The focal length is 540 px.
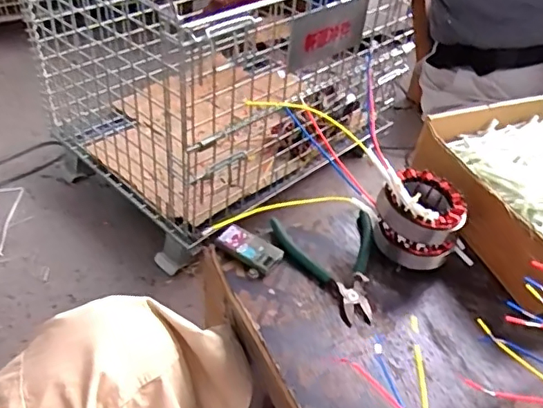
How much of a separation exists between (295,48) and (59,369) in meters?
0.824

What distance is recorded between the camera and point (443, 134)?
0.658 metres

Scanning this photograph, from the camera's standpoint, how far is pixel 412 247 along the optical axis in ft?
1.818

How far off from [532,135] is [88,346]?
57.0 cm

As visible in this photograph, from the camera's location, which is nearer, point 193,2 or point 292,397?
point 292,397

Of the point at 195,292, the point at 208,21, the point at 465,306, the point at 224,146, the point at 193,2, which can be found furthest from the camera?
the point at 193,2

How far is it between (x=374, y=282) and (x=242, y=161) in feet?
2.285

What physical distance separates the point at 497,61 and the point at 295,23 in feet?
1.257

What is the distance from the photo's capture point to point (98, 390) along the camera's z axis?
426mm

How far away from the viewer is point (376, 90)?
142.7 centimetres

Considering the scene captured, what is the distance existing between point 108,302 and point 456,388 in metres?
0.321

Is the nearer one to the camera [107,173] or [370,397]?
[370,397]

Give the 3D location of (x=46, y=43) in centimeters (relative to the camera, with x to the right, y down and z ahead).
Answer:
(-54.0, -38.6, 130.0)

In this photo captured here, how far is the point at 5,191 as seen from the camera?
145.1cm

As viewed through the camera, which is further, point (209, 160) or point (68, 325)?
point (209, 160)

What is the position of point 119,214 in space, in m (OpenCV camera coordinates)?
(-0.406, 0.027, 1.444)

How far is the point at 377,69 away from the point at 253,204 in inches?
18.38

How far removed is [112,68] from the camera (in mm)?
1372

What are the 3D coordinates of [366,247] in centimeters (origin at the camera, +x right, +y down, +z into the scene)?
(10.3, 4.7, 58.5)

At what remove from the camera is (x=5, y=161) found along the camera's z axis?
5.058 ft

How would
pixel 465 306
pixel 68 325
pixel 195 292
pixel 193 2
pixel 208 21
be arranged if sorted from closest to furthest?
pixel 68 325
pixel 465 306
pixel 208 21
pixel 195 292
pixel 193 2

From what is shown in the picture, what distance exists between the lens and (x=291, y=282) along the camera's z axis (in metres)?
0.559

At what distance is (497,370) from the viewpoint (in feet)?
1.656
